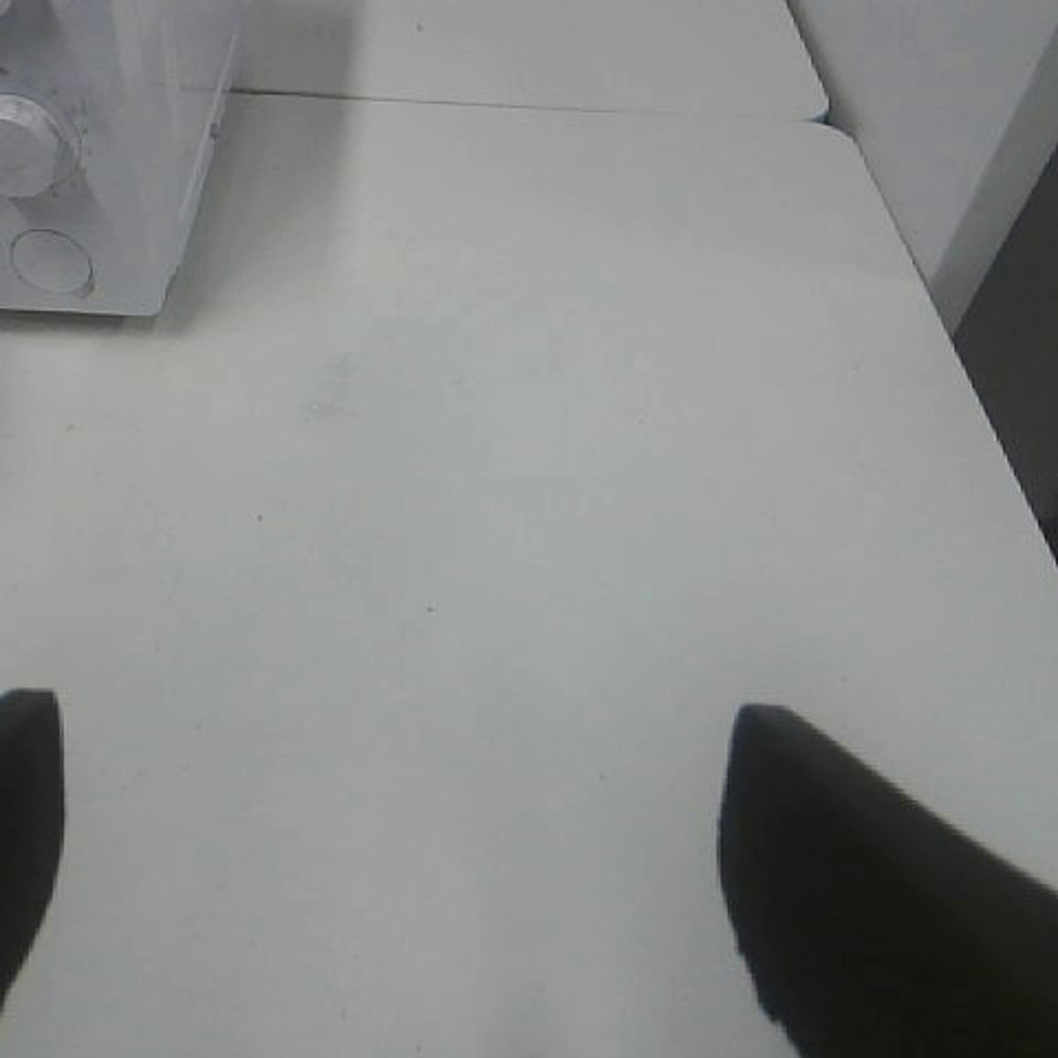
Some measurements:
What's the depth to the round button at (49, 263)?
about 19.7 inches
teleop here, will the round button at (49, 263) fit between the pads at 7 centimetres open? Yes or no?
yes
